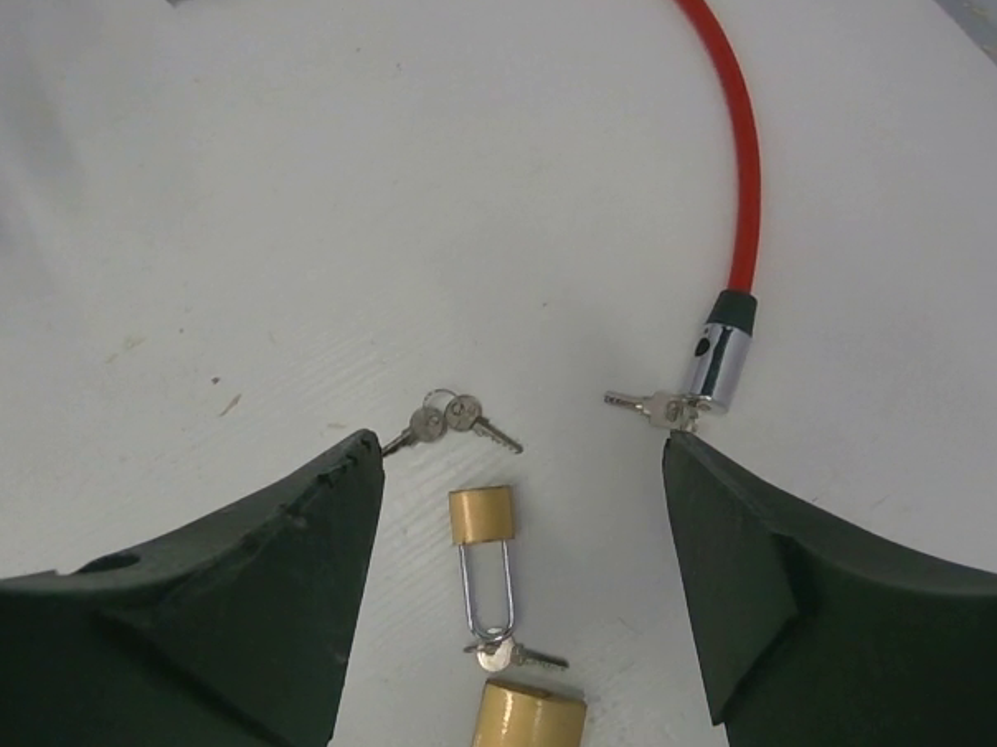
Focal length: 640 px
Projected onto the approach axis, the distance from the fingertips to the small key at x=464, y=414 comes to 11 cm.
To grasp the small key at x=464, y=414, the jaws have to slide left.
